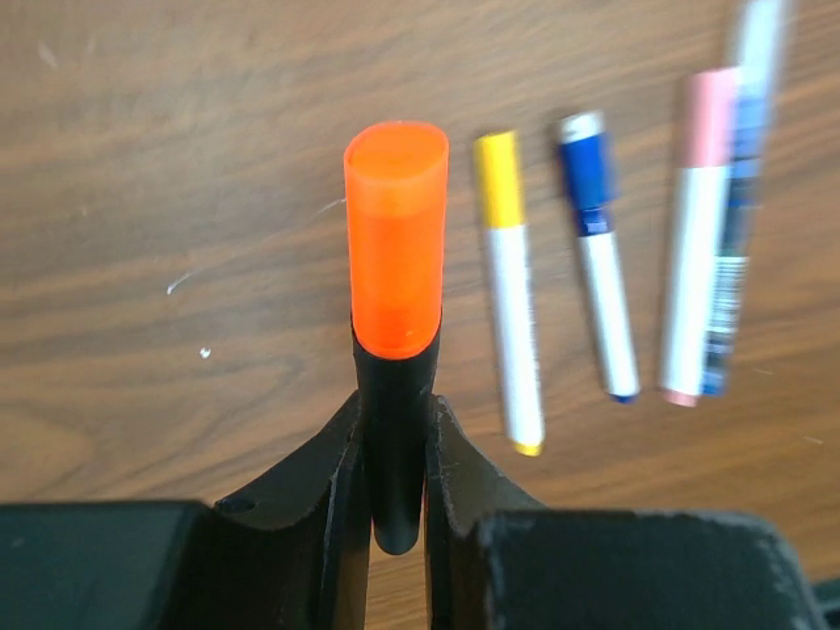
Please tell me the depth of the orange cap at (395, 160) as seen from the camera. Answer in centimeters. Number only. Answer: 7.3
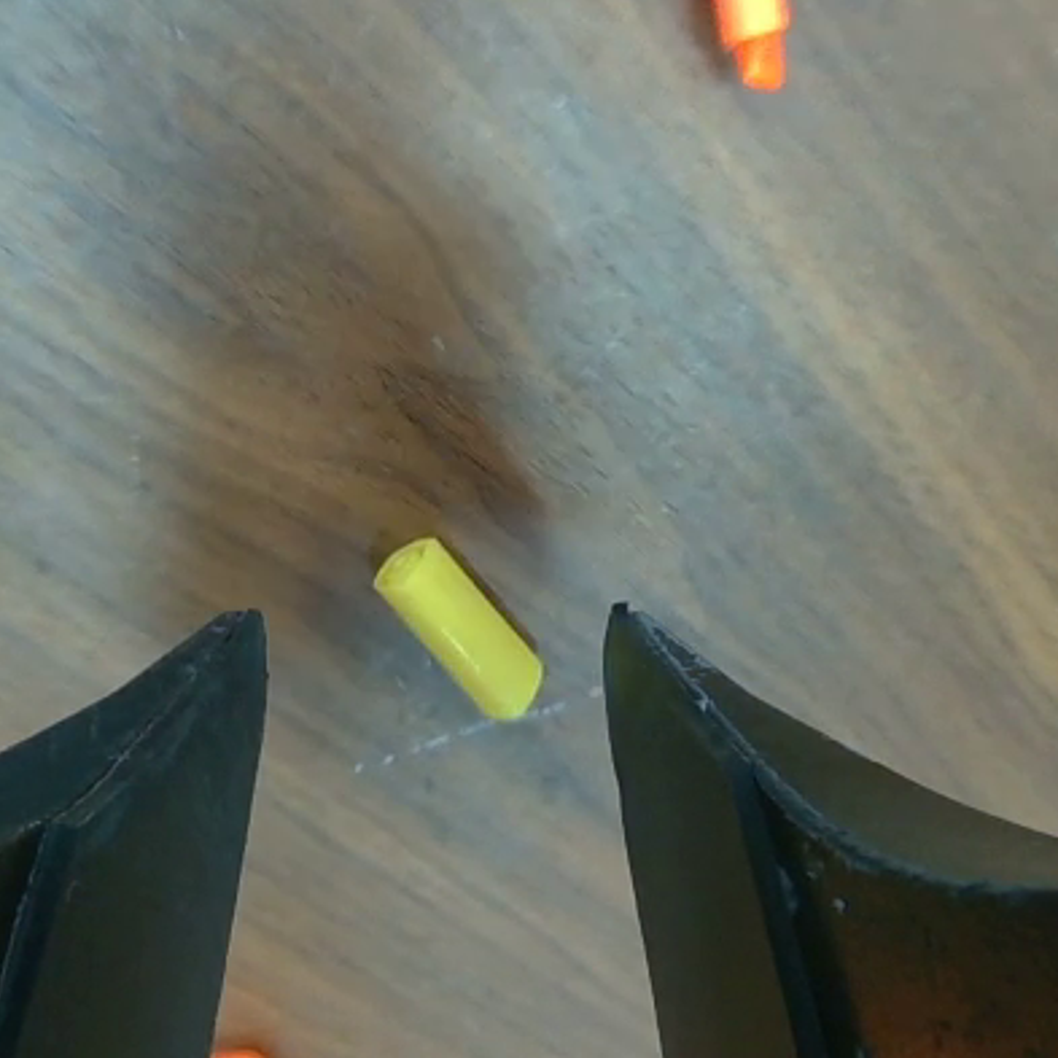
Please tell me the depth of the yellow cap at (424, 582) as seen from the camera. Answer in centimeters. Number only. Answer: 16.4
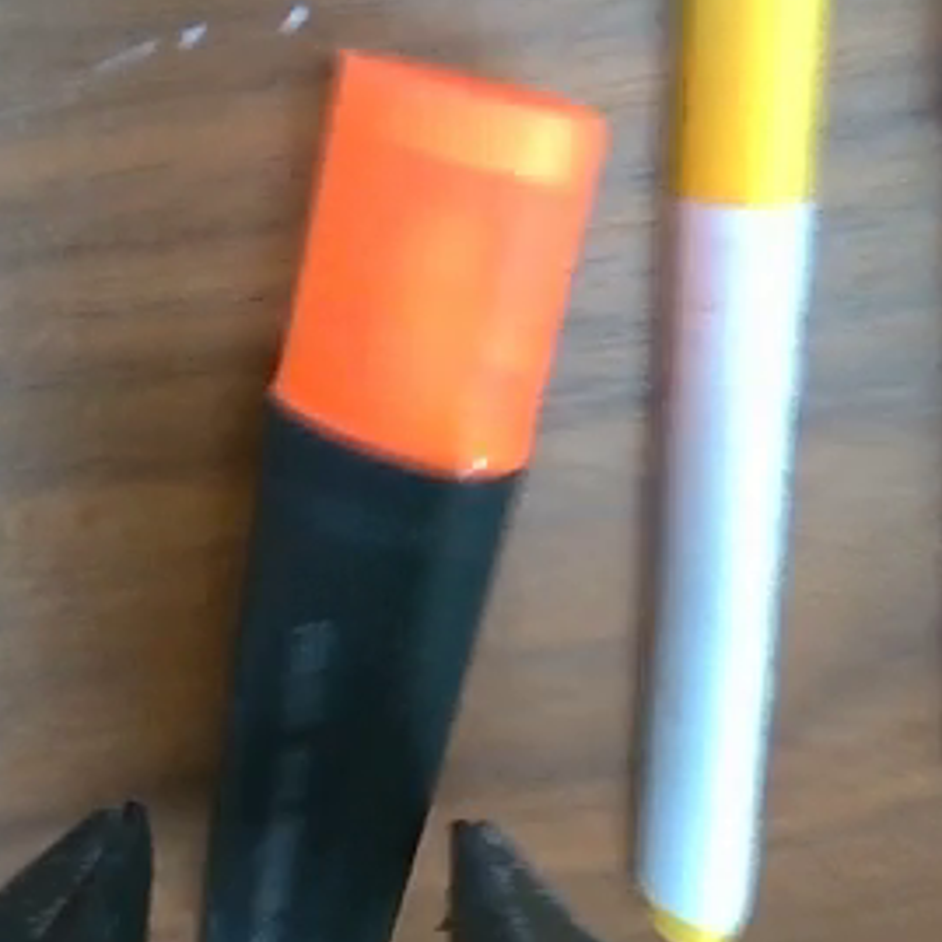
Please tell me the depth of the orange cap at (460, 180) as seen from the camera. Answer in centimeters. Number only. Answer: 11.2
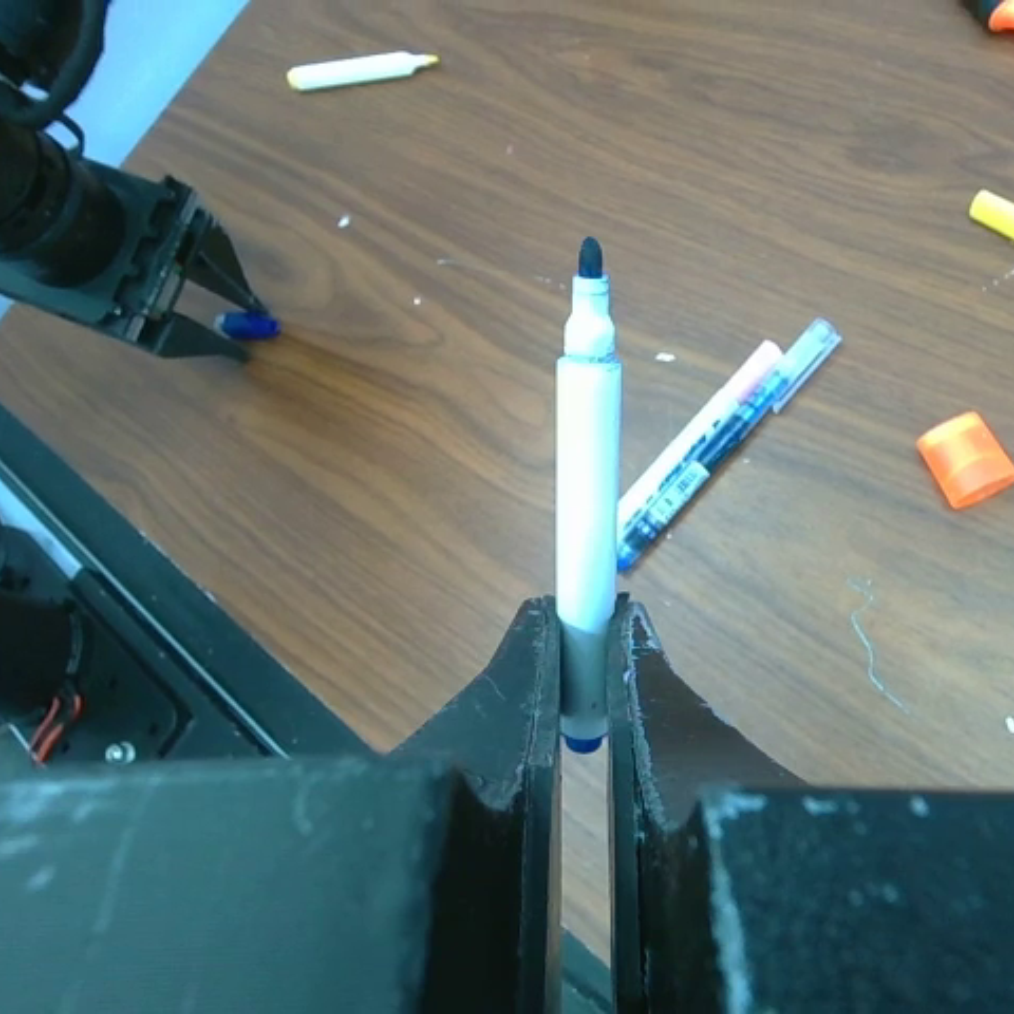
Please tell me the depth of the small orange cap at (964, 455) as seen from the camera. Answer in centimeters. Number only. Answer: 32.0
